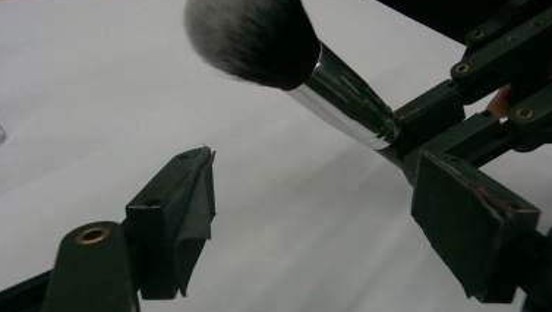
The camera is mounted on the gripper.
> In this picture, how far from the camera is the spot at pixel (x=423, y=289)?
Relative to the camera, the spot at pixel (x=423, y=289) sits at a depth of 18.4 cm.
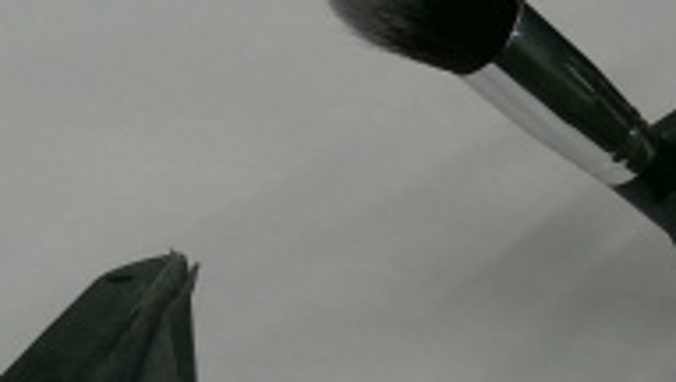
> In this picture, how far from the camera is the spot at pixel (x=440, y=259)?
Relative to the camera, the spot at pixel (x=440, y=259) sits at a depth of 26.9 cm.
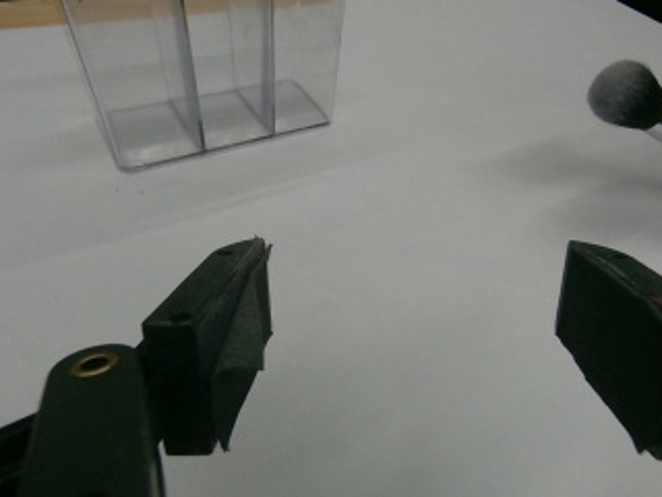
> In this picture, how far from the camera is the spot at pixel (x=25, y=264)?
Relative to the camera, the spot at pixel (x=25, y=264) sits at a depth of 19.3 cm.
